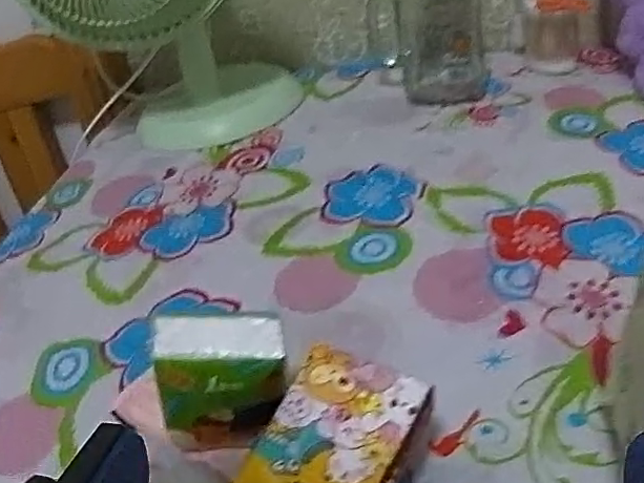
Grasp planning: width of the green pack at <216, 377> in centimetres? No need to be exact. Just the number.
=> 5
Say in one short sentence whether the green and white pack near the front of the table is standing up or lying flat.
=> It is standing upright.
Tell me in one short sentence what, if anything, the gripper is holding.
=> The gripper isn't holding anything.
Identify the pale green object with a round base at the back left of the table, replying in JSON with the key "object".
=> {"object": "electric fan"}
